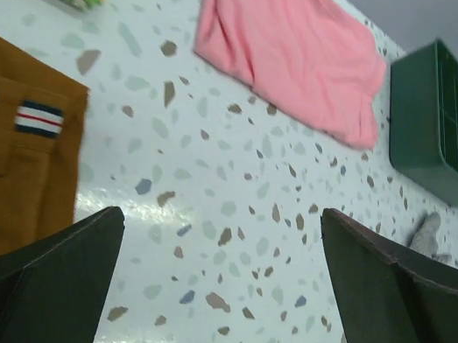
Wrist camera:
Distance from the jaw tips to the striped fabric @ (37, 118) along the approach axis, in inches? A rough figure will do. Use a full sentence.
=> The along-axis distance from the fingertips to the striped fabric @ (37, 118) works out to 3 inches.
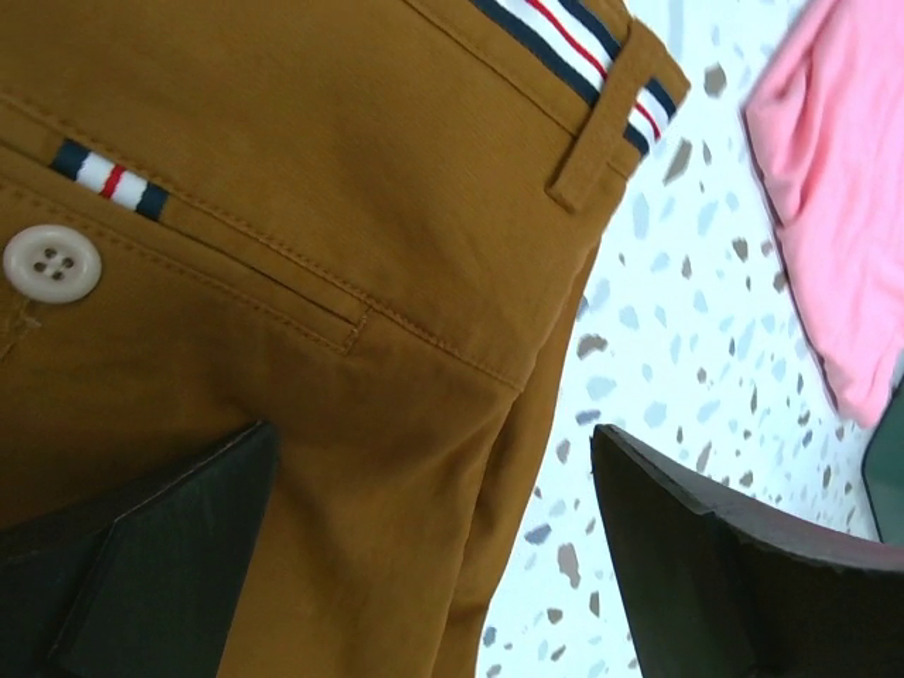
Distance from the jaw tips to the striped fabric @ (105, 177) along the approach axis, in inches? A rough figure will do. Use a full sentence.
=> The along-axis distance from the fingertips to the striped fabric @ (105, 177) works out to 1 inch.
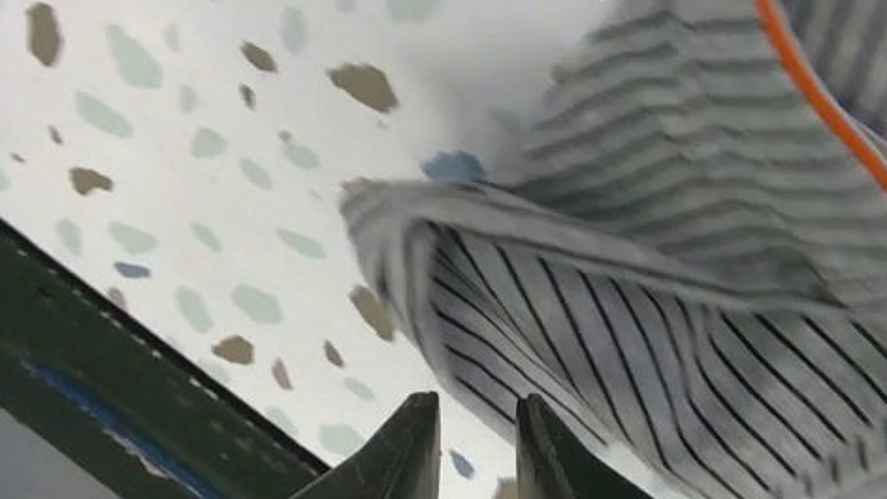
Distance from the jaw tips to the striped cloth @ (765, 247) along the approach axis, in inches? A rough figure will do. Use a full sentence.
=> The along-axis distance from the fingertips to the striped cloth @ (765, 247) works out to 1 inch.
